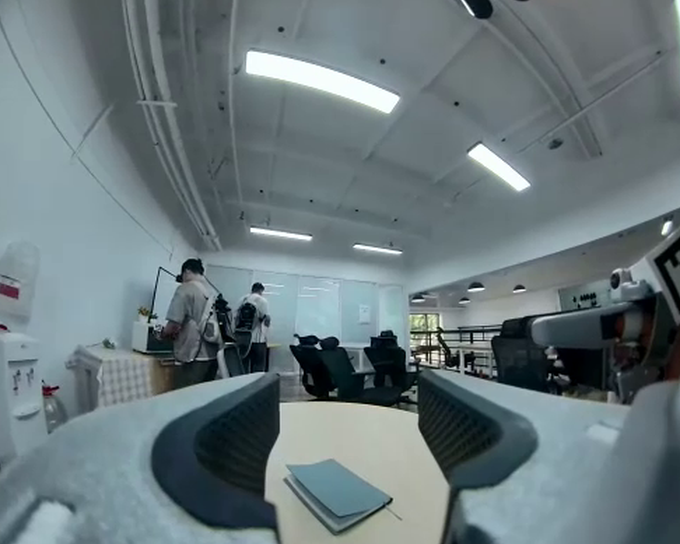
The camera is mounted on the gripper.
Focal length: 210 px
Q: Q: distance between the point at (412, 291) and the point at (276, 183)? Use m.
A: 4.49 meters
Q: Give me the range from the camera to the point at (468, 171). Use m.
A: 3.19 meters
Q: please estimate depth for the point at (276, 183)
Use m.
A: 3.85 meters
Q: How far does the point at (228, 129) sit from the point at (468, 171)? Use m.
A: 3.97 meters
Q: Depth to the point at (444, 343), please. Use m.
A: 4.02 meters
